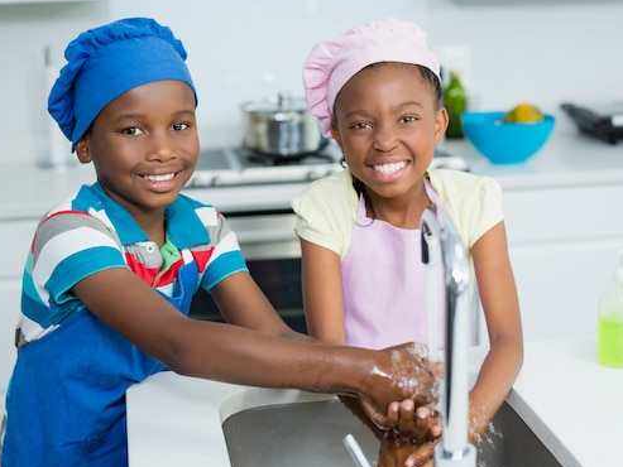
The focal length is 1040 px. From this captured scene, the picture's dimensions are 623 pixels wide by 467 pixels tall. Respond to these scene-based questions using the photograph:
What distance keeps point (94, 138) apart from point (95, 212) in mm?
108

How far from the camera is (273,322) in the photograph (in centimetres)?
155

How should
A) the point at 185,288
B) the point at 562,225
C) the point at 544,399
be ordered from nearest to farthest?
the point at 544,399 < the point at 185,288 < the point at 562,225

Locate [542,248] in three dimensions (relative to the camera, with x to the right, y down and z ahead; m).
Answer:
(0.59, 0.04, 2.63)

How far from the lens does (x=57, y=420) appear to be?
4.84 ft

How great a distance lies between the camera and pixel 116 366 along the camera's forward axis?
1463mm

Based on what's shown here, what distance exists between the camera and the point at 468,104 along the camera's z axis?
310 centimetres

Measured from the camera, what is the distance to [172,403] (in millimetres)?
1325

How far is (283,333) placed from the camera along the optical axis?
1.51 meters

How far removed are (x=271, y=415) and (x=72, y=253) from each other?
1.13ft

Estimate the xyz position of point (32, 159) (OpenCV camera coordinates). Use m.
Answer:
(-0.79, -0.21, 2.94)

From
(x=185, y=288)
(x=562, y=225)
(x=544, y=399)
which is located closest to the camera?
(x=544, y=399)

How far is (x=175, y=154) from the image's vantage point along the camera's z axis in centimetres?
149

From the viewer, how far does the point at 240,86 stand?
9.82 ft

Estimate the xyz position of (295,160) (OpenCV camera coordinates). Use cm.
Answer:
(-4, -19, 266)

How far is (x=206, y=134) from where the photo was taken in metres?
3.00

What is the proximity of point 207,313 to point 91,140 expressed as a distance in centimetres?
103

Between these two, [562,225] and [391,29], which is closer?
[391,29]

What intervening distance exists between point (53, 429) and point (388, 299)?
22.2 inches

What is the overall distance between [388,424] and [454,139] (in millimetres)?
1890

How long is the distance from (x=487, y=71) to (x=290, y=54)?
606 millimetres

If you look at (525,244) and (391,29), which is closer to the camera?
(391,29)
